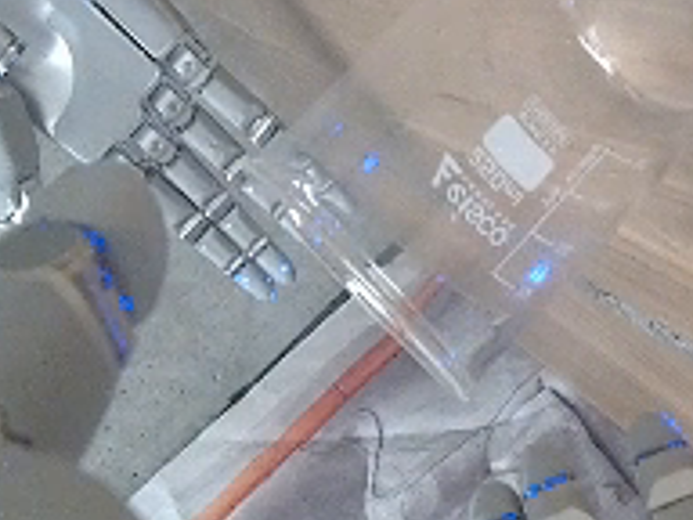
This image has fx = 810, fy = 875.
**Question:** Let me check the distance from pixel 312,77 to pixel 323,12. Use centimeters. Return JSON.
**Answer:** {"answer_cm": 18}

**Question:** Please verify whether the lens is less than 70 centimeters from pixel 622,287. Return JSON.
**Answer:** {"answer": true}

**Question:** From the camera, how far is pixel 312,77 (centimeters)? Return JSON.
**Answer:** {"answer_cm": 66}

